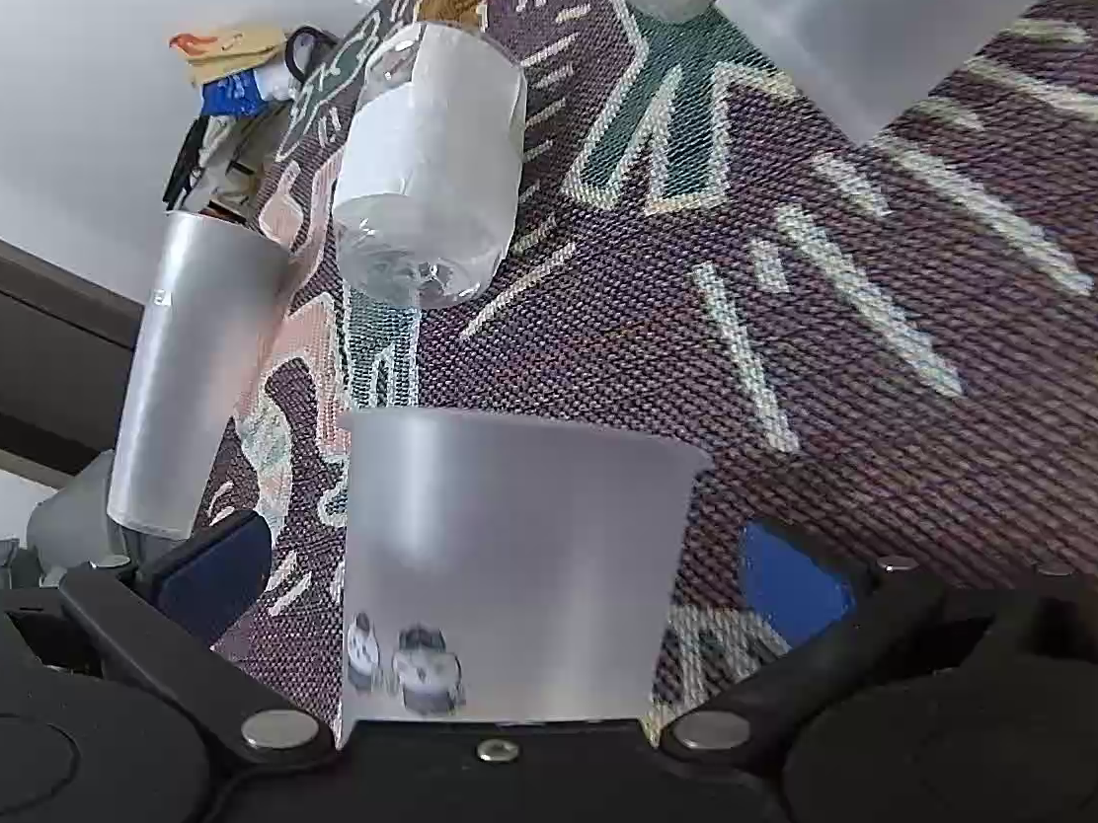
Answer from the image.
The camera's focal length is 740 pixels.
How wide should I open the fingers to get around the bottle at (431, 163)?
approx. 68 mm
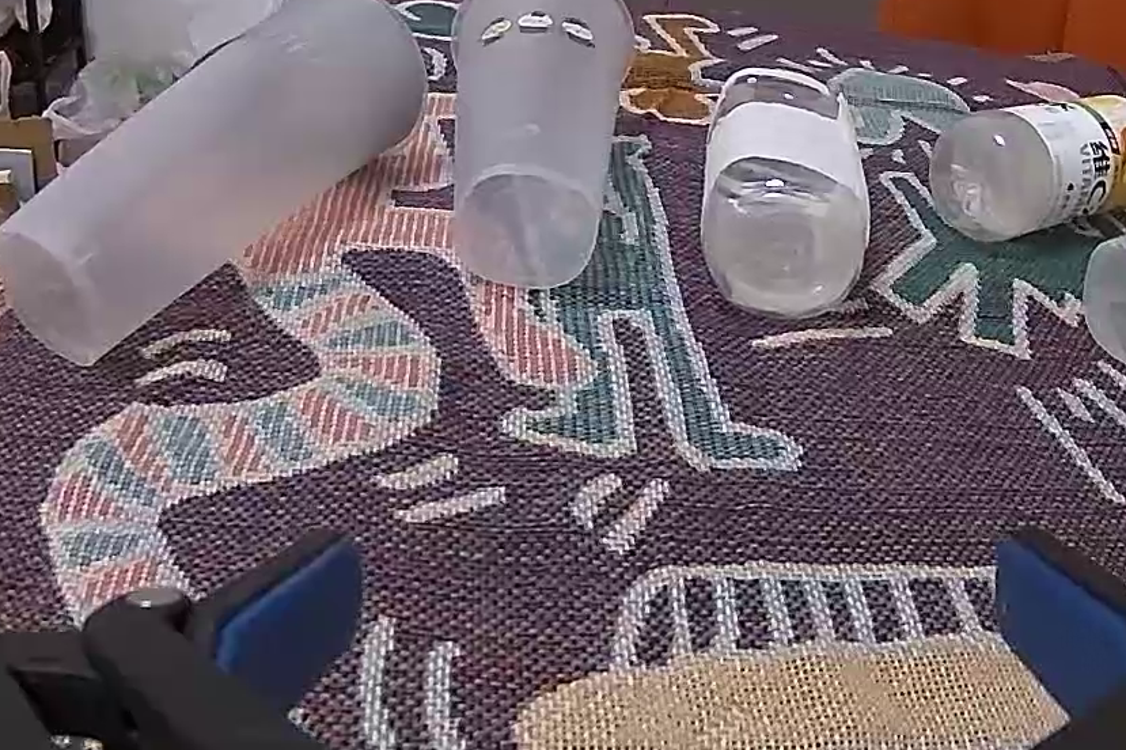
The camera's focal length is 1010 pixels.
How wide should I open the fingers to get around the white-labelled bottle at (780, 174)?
approx. 62 mm
